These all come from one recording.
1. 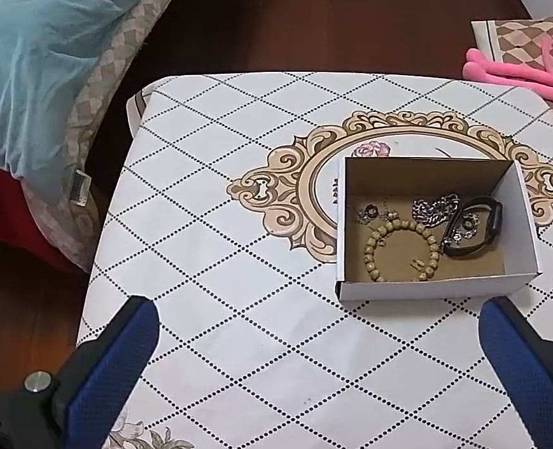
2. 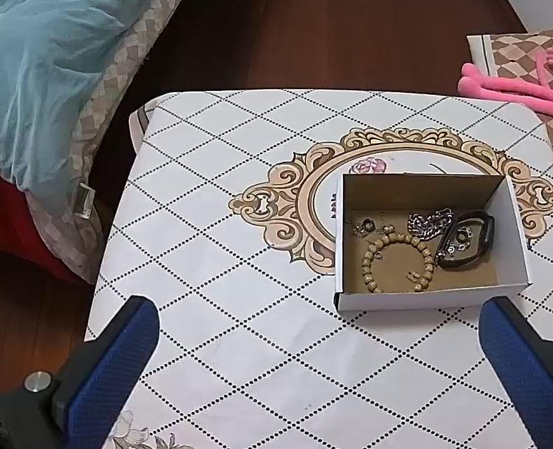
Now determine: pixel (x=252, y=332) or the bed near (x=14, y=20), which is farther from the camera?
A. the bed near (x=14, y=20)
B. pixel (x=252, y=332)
A
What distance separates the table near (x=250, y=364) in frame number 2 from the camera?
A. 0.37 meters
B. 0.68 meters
A
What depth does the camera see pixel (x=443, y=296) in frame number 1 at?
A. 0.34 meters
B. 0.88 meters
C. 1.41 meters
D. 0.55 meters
A
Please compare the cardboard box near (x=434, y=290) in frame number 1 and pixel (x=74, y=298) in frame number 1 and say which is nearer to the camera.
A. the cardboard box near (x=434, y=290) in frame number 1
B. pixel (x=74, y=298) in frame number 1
A
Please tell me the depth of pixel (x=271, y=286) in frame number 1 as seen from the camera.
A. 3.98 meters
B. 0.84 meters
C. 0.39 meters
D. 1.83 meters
C
